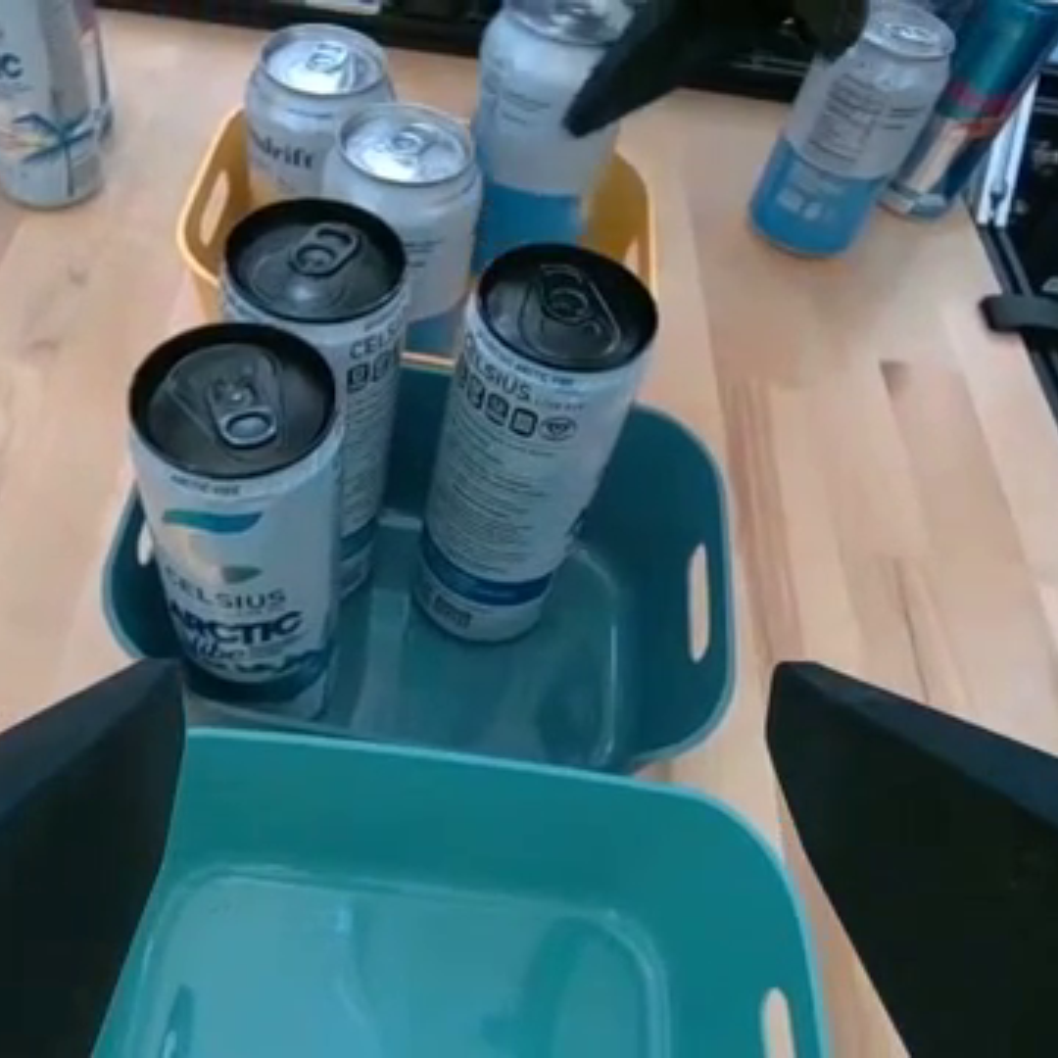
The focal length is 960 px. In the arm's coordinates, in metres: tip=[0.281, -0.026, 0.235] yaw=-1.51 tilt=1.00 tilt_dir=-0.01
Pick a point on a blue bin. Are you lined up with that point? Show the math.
Blue bin: pixel (709, 621)
Where the gripper would land if it went straight down: (364, 1053)
Offset right in the image ≈ 0.112 m
Offset up in the image ≈ 0.124 m
Image right, in the arm's axes = (cos(yaw), sin(yaw)) = (cos(-1.51), sin(-1.51)) = (0.061, -0.998)
Image up, in the arm's axes = (-sin(yaw), cos(yaw)) = (0.998, 0.061)
Move = offset right × image right + offset up × image up = 0.112 × (0.061, -0.998) + 0.124 × (0.998, 0.061) = (0.131, -0.104) m
New position = tip + move = (0.281, -0.026) + (0.131, -0.104) = (0.412, -0.130) m
Length of the move = √(0.131² + (-0.104)²) = 0.167 m
Lined up (within 0.02 m)? 0.167 ≥ 0.02, so no
